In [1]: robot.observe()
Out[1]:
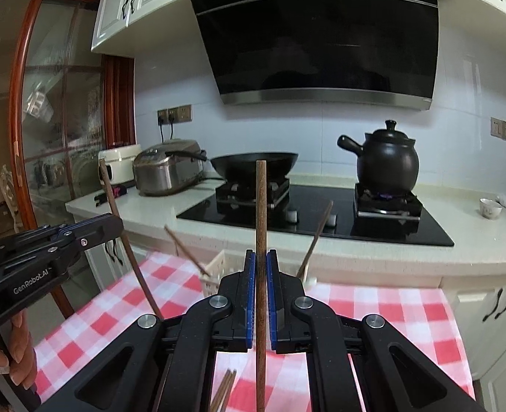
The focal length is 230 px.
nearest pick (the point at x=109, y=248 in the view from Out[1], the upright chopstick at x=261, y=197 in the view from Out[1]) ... the upright chopstick at x=261, y=197 in the view from Out[1]
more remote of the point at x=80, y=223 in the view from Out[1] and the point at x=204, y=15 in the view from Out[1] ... the point at x=204, y=15 in the view from Out[1]
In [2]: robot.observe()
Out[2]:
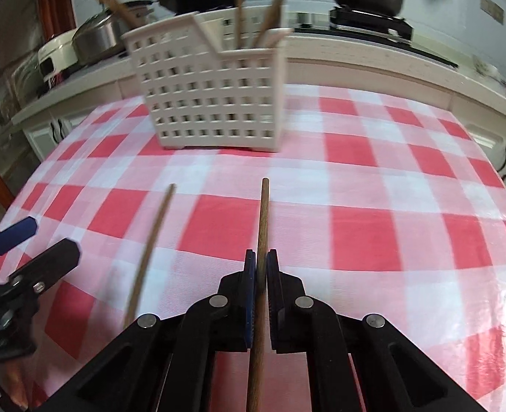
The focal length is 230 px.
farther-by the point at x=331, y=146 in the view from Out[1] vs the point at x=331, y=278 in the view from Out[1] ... 17.9 in
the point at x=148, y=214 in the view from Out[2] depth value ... 7.5 in
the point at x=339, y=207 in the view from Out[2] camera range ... 7.0 in
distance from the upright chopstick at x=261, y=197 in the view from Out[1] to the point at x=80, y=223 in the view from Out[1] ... 5.5 in
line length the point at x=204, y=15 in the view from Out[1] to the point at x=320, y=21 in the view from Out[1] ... 17.3 in
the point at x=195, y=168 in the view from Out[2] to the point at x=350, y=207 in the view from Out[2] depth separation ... 1.9 in
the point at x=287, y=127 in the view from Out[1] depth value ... 38.6 in
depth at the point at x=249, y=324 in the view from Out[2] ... 2.9 in
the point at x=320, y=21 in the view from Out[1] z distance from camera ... 22.2 in
